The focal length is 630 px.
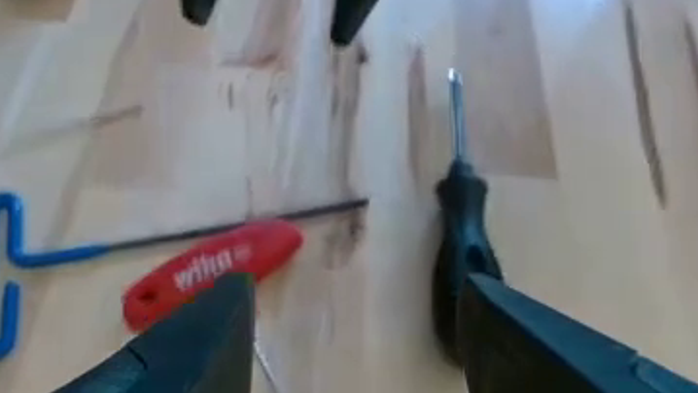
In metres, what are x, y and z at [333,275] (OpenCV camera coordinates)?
(-0.007, 0.033, 0.266)

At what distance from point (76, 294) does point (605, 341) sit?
0.735 ft

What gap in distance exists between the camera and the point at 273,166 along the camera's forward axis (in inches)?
11.59

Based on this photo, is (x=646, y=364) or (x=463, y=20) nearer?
(x=646, y=364)

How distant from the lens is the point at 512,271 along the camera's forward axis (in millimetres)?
275

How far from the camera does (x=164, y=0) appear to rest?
353mm

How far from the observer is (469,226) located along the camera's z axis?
260mm

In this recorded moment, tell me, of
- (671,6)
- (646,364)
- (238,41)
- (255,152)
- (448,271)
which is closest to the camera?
(646,364)

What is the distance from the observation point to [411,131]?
31.3 centimetres

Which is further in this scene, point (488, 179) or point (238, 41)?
point (238, 41)

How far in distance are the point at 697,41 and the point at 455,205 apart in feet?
0.64

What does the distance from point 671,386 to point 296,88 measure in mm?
271

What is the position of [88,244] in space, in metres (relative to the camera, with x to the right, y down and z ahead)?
(-0.114, 0.021, 0.264)

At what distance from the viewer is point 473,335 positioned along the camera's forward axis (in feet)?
0.32

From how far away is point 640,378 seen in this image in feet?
0.23

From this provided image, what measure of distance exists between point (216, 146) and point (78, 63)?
0.10m

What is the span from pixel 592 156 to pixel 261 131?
15.9 centimetres

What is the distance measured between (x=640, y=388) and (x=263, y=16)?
31.8cm

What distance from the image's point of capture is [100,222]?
27.0 cm

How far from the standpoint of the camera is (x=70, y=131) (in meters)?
0.30

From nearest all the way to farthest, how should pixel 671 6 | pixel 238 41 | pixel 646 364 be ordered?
pixel 646 364 < pixel 238 41 < pixel 671 6

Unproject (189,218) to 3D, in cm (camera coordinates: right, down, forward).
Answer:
(-7.1, 1.0, 27.5)

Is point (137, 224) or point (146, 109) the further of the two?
point (146, 109)
